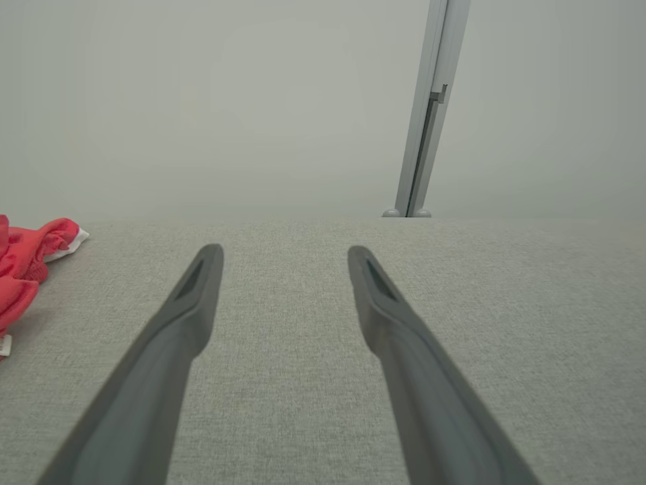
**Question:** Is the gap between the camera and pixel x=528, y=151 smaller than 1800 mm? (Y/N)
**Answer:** Y

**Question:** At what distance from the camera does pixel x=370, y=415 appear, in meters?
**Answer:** The depth is 0.200 m.

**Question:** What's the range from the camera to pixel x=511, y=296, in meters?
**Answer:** Somewhere near 0.299 m.

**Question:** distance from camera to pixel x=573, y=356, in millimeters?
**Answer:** It's 245 mm away.

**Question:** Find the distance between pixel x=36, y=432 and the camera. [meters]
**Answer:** Looks like 0.177 m.

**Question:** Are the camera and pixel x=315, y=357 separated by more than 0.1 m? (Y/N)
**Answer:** Y

